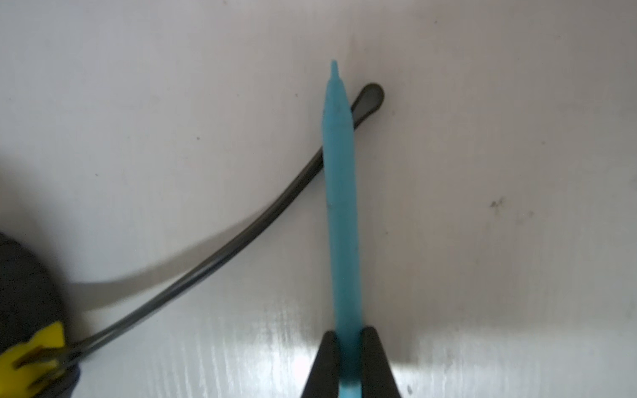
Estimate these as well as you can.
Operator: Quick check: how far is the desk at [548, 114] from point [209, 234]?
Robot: Around 11.4 cm.
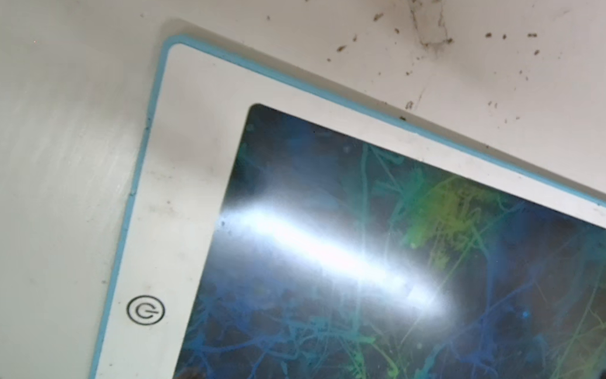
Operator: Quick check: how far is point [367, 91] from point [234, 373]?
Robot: Around 12.6 cm.
